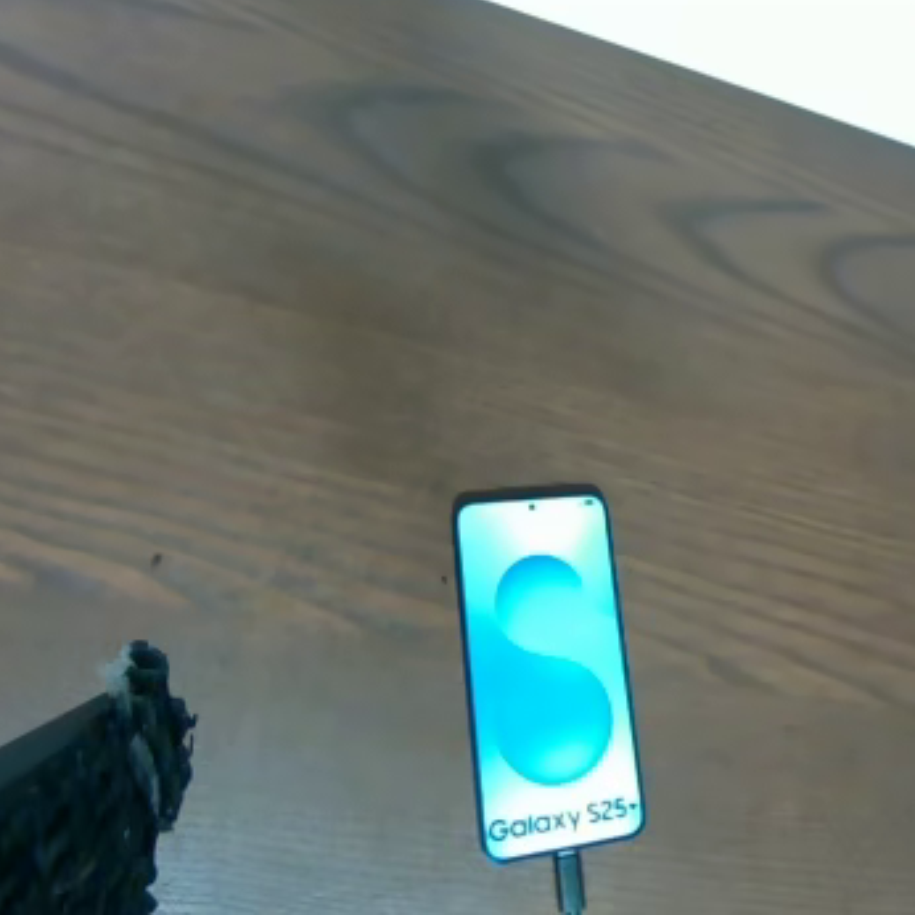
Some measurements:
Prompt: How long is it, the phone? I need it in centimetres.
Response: 16.2 centimetres

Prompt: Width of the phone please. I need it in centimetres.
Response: 7.4 centimetres

